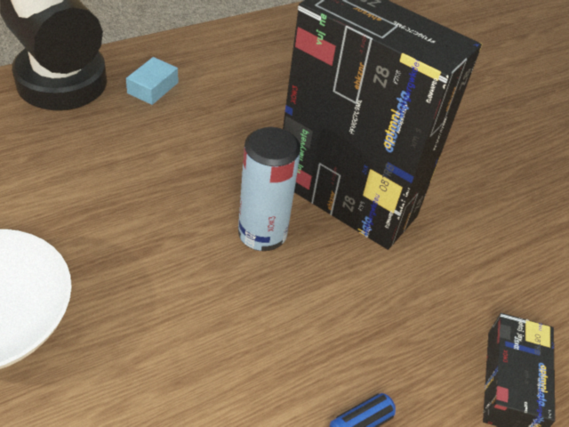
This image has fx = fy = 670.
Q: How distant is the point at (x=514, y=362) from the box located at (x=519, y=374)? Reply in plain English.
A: The direct distance between the box located at (x=519, y=374) and the point at (x=514, y=362) works out to 0.5in.
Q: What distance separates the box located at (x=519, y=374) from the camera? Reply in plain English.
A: Along the camera's viewing axis, the box located at (x=519, y=374) is 23.5in out.
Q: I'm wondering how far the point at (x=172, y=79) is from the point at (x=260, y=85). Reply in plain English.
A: The distance of the point at (x=260, y=85) from the point at (x=172, y=79) is about 4.6in.
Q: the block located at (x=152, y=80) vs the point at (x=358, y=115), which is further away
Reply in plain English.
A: For the block located at (x=152, y=80) versus the point at (x=358, y=115), the deeper object is the block located at (x=152, y=80).
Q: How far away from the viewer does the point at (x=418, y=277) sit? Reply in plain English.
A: The point at (x=418, y=277) has a depth from the camera of 27.8in.
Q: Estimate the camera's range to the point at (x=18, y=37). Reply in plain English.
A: From the lens, the point at (x=18, y=37) is about 30.7in away.
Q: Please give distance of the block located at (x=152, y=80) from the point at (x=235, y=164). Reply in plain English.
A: In the real scene, the block located at (x=152, y=80) and the point at (x=235, y=164) are separated by 6.3in, point to point.
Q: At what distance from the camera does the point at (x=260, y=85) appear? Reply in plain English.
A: Relative to the camera, the point at (x=260, y=85) sits at a depth of 35.2in.
